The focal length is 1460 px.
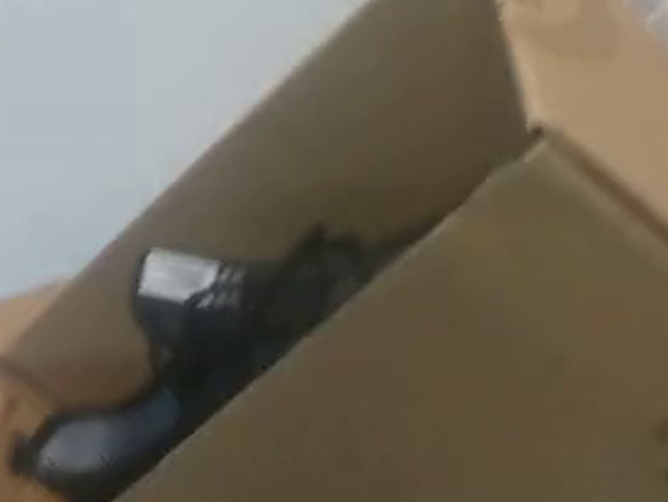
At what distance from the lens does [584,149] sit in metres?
0.377

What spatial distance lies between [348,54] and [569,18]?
0.131 metres

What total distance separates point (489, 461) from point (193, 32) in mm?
453

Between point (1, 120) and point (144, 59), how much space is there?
95mm

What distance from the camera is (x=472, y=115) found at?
0.604m

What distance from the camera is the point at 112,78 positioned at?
835mm

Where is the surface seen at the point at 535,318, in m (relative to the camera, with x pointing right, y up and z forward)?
(0.055, -0.018, 0.401)

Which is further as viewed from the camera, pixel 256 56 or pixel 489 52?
pixel 256 56

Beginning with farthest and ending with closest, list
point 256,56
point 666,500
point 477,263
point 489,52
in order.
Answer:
point 256,56, point 489,52, point 666,500, point 477,263

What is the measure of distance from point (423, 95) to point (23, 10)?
0.307 m

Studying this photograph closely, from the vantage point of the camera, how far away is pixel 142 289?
0.577 metres

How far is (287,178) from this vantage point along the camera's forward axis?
623 mm

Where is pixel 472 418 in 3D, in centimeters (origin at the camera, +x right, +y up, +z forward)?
(3.9, -4.7, 41.8)

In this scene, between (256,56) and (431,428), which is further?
(256,56)

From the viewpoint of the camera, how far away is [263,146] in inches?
24.23

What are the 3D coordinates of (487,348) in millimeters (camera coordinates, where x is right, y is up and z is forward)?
(42, -27, 405)

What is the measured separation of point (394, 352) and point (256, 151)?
8.96 inches

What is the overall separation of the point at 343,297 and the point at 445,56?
0.373 feet

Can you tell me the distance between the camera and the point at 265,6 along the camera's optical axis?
2.667 feet

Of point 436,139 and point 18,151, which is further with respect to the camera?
point 18,151

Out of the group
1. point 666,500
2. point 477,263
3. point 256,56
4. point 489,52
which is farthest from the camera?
point 256,56

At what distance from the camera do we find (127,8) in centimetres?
81.2

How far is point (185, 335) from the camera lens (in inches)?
22.58
